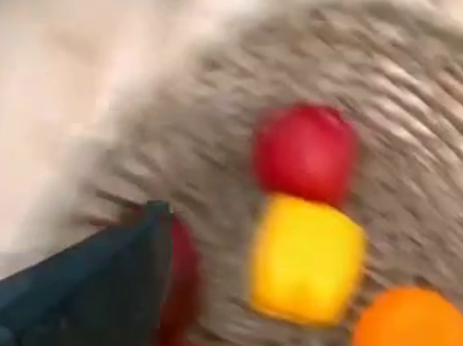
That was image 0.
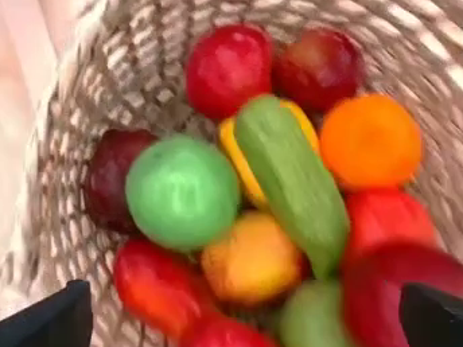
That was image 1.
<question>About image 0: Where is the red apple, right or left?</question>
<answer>right</answer>
